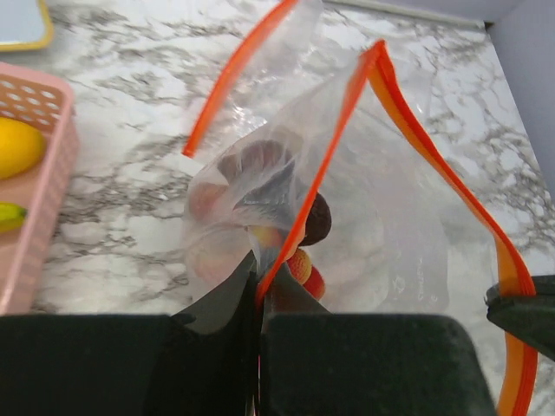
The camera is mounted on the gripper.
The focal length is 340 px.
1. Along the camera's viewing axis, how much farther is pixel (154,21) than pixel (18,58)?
Approximately 6.9 cm
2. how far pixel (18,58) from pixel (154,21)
Approximately 15.8 cm
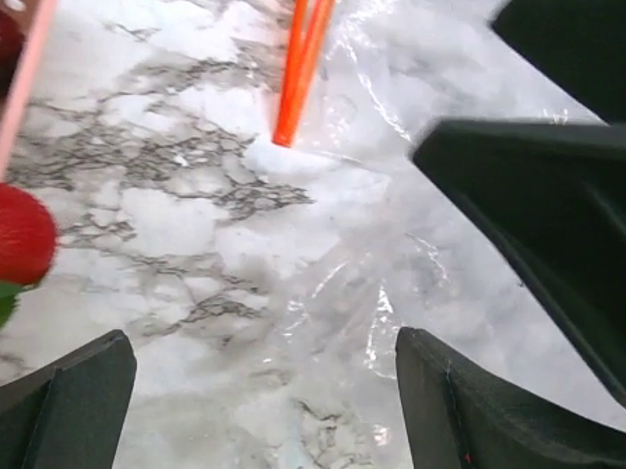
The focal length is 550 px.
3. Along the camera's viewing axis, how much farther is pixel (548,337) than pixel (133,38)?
Approximately 10.3 cm
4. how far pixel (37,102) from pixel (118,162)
Approximately 5.3 cm
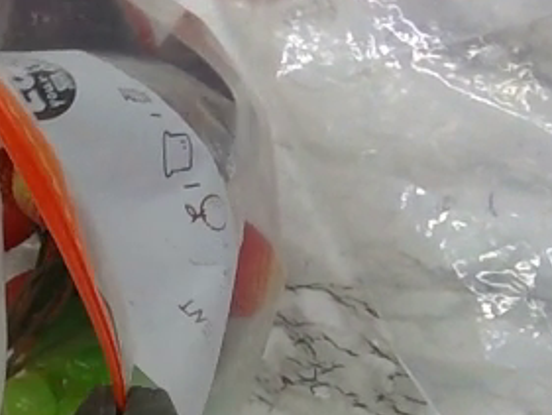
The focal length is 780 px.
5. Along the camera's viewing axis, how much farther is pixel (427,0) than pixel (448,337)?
Approximately 6.7 cm
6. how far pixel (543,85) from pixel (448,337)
Approximately 12.7 cm
